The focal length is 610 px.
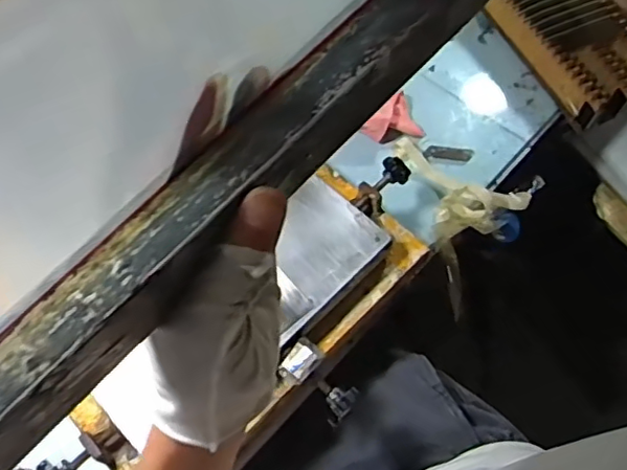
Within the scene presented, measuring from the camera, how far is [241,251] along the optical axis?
0.776 feet

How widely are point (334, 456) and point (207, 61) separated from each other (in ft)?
1.920

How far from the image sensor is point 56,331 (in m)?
0.217

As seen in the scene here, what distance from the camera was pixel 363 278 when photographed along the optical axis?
670 mm

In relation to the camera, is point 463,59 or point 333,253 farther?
point 463,59

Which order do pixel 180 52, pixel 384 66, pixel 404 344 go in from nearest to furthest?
1. pixel 384 66
2. pixel 180 52
3. pixel 404 344

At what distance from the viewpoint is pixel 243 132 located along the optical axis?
24.4 cm

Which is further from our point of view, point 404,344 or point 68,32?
point 404,344

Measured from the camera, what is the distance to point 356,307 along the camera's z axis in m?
0.661

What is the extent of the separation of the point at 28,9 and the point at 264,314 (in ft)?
2.073

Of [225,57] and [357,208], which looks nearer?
[357,208]

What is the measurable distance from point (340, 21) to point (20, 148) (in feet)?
2.144

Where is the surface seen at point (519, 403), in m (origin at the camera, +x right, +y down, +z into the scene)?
(0.421, 0.344, 1.244)

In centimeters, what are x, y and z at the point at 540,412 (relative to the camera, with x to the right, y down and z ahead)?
(46.0, 36.0, 123.3)

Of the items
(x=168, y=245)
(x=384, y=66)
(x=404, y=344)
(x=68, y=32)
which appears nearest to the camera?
(x=168, y=245)

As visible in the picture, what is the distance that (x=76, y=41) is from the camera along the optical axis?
789 mm

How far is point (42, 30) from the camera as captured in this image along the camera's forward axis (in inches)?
29.97

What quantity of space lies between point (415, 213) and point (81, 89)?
0.471 metres

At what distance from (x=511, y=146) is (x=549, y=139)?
63.9 centimetres

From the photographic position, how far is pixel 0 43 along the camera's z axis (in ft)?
2.441

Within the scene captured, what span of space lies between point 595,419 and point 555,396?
0.105 metres

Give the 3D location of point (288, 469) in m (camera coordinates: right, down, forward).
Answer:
(-0.028, 0.265, 0.692)

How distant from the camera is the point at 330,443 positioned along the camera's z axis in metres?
0.706
